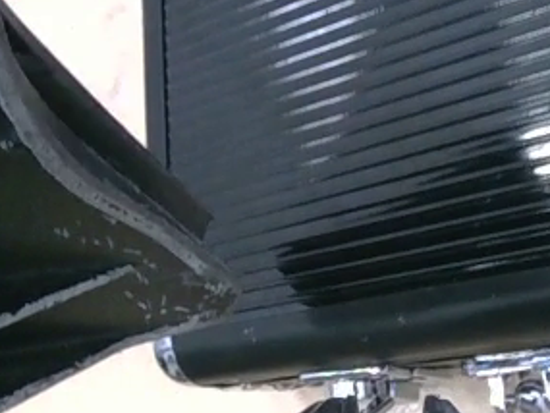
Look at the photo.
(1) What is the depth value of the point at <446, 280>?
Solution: 0.189 m
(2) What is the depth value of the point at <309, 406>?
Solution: 0.279 m
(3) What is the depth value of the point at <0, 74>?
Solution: 0.122 m
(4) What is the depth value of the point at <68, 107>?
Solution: 0.170 m
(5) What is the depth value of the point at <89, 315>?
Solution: 0.177 m
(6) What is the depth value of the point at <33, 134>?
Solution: 0.134 m
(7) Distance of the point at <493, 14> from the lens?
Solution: 0.195 m
